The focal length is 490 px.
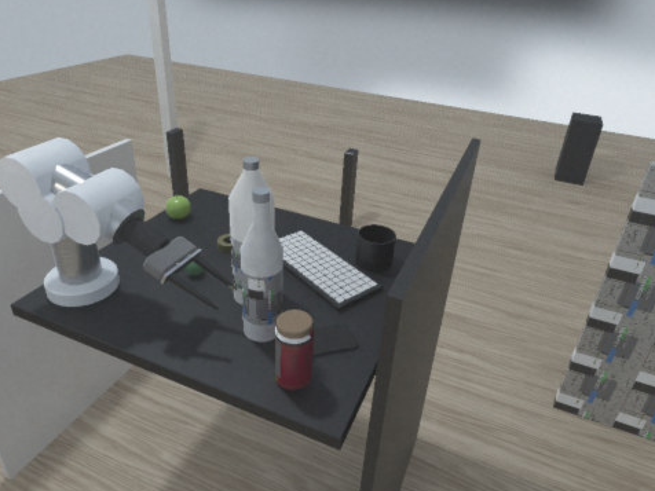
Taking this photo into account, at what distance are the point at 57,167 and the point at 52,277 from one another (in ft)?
0.836

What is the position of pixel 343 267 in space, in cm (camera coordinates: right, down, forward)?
(3.6, 5.1, 114.8)

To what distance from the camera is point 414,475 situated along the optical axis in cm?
153.5

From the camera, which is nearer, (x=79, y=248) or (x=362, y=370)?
(x=362, y=370)

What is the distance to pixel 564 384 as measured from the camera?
1.715 m

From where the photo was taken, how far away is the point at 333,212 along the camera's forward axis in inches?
116.46

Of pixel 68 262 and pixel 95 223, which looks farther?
pixel 68 262

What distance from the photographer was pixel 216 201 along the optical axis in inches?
56.17

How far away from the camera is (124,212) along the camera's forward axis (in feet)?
2.910

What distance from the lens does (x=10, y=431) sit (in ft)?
4.618

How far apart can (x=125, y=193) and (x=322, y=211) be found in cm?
208.4

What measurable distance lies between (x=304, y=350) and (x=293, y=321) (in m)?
0.050

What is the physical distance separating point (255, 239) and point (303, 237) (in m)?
0.410

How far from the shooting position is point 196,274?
1.100 metres

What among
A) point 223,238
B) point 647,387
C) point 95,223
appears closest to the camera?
point 95,223

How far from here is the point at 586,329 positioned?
1584 millimetres

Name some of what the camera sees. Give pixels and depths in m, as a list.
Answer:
- bottle (262, 271): 0.861 m
- keyboard (325, 271): 1.125 m
- mug (372, 252): 1.136 m
- jar (293, 350): 0.796 m

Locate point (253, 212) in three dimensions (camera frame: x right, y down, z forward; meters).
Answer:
(-0.125, -0.056, 0.831)
